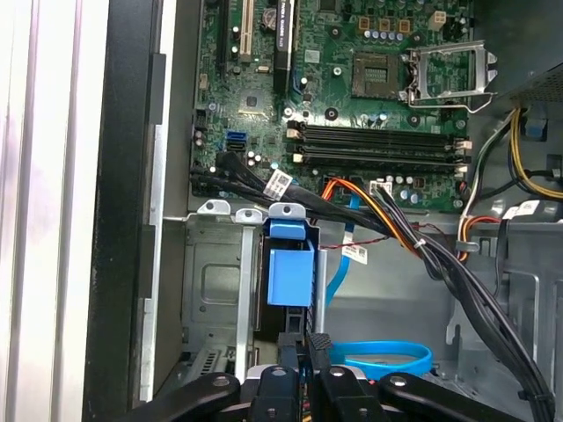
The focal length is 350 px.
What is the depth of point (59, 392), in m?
0.31
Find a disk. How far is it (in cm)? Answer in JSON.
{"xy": [289, 273], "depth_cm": 16.4}
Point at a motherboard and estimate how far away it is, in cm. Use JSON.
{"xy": [352, 88], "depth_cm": 31.0}
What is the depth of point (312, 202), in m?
0.24
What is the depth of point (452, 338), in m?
0.27
